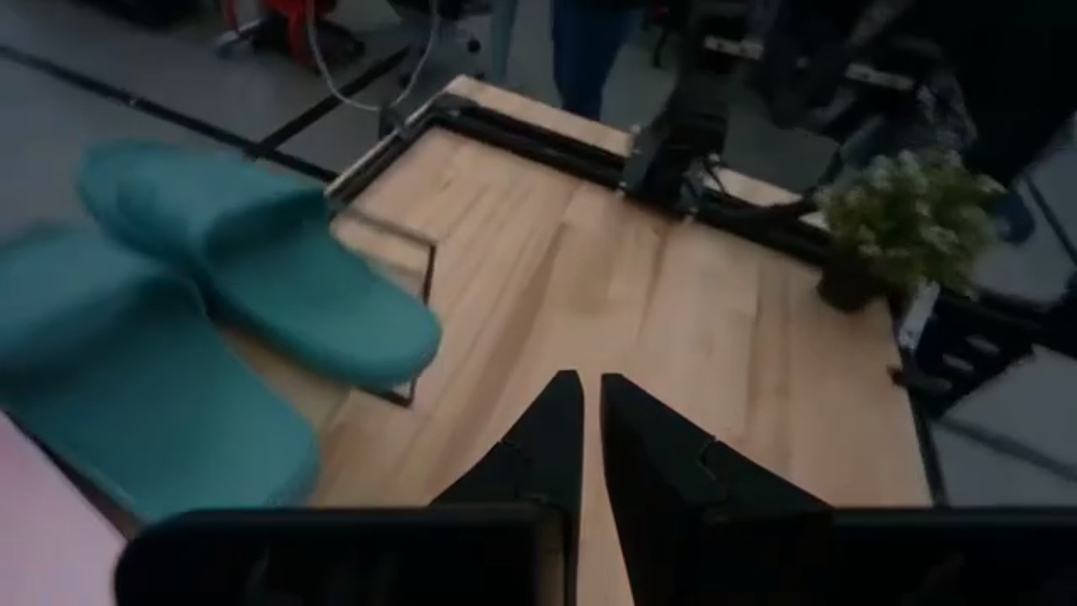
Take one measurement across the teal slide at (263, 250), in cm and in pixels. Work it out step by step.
Physical size ≈ 10.4 cm
Opposite edges: (225, 315), (304, 182)
Apparent size = √((304 − 225)² + (315 − 182)²) = 155 px
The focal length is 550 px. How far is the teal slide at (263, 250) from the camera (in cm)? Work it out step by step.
Depth = focal length × physical size / apparent size = 550 × 10.4 / 155 = 36.9 cm
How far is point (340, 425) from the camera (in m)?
0.489
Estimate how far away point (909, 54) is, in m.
0.434
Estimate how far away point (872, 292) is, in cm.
76.5
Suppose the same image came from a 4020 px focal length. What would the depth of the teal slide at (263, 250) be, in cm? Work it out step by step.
Depth = focal length × physical size / apparent size = 4020 × 10.4 / 155 = 269.7 cm
